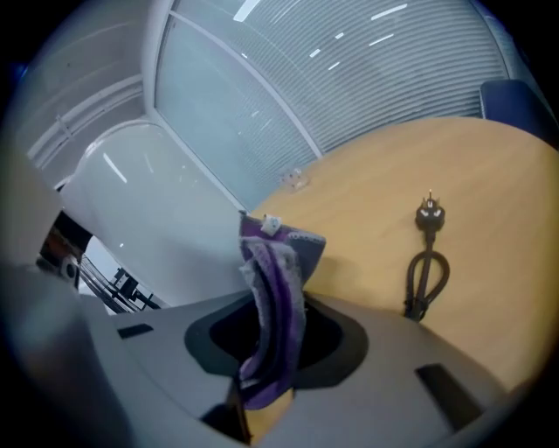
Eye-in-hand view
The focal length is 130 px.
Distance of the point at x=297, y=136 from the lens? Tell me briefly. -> Roughly 66.7cm.
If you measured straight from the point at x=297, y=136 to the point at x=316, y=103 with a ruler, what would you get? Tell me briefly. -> I get 20.5cm.
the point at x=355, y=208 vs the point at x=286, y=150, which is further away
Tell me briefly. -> My answer is the point at x=286, y=150.
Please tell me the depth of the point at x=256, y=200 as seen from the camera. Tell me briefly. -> I'd estimate 133.0cm.
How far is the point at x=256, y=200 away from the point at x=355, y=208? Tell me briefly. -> Close to 119.9cm.
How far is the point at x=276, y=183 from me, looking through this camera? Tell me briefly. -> Its depth is about 101.9cm.
